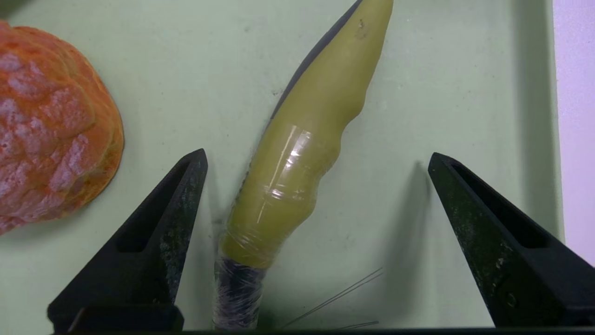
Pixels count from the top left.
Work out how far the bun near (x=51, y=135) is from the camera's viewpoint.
8.9 cm.
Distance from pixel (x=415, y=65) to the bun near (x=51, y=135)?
13.7 cm.
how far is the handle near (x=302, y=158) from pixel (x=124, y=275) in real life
6.1 cm.
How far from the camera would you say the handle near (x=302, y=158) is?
10.3 cm.
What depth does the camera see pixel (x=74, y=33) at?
12.6 cm.
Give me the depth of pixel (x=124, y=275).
6.7 cm.
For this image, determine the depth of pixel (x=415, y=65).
13.1 cm.
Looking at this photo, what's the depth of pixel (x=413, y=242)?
13.4 cm.
